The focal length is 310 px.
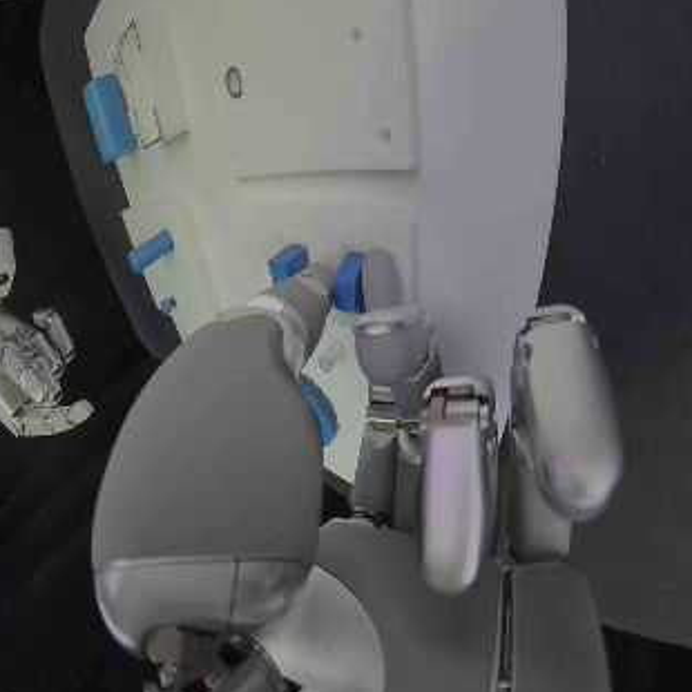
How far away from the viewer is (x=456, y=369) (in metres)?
0.157

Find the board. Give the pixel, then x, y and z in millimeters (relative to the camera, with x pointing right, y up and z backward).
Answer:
[338,61], at (-3, 89, -100)

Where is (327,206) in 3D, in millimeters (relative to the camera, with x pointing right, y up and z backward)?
(-9, 54, -142)

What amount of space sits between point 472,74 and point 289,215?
10.4 centimetres

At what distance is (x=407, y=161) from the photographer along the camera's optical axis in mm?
110

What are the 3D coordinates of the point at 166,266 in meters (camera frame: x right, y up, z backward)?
(-0.169, 0.060, -0.255)

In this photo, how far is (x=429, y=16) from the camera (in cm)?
8.1

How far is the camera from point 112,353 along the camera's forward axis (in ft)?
2.785

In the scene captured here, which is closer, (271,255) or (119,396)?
(271,255)

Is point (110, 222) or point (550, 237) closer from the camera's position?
point (550, 237)

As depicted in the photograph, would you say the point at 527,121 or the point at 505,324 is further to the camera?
the point at 505,324

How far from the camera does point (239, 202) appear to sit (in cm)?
17.3

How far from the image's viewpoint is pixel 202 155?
0.555 feet

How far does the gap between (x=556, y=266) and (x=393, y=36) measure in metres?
0.093

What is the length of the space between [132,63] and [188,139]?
0.062 m

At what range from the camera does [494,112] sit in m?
0.090

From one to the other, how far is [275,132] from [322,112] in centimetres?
2.8

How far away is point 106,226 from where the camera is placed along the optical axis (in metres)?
0.335
